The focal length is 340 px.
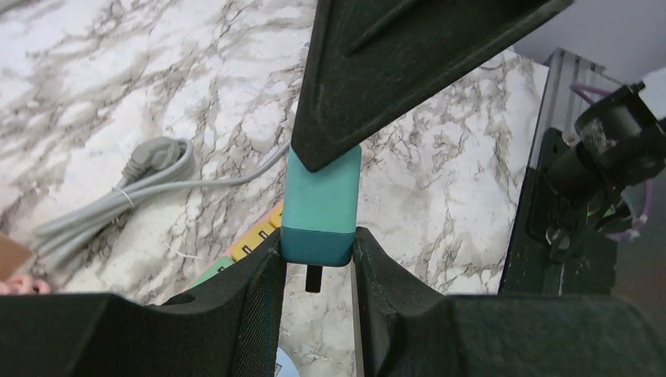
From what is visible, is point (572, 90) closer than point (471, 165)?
No

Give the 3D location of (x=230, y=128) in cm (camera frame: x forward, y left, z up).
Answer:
(41.2, 12.8, 7.8)

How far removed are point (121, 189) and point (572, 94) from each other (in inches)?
26.29

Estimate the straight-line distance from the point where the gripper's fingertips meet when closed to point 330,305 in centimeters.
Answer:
20.4

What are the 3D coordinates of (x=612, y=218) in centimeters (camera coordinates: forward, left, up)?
(44.3, -36.4, -3.4)

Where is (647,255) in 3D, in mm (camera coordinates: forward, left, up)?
(423, -391, -79)

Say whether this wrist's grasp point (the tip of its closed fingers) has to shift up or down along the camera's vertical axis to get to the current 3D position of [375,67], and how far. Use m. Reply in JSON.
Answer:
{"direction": "up", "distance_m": 0.054}

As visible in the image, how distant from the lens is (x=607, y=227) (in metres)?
0.43

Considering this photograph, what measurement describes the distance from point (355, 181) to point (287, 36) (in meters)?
0.46

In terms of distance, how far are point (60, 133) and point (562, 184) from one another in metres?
0.59

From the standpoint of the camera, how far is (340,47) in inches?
3.81

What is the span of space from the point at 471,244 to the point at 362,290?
0.32m

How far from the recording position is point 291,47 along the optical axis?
50.3 cm

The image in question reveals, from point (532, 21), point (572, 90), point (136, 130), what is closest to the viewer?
point (532, 21)

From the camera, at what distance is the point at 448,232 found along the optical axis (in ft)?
1.29

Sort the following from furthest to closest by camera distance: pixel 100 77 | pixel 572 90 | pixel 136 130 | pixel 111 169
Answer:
1. pixel 572 90
2. pixel 100 77
3. pixel 136 130
4. pixel 111 169

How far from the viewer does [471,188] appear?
0.43m

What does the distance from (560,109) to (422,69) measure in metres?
0.57

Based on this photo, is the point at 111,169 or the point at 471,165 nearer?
the point at 111,169

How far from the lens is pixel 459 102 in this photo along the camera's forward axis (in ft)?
1.67

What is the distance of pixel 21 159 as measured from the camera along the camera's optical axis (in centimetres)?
34.9

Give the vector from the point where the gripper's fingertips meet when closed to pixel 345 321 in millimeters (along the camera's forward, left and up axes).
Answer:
(177, -17, -105)

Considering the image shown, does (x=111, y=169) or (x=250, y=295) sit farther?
(x=111, y=169)

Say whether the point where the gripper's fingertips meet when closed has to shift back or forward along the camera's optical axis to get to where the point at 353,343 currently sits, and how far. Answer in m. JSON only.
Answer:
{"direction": "forward", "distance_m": 0.169}

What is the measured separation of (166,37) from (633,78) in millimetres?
769

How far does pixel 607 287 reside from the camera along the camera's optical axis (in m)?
0.39

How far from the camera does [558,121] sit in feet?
1.73
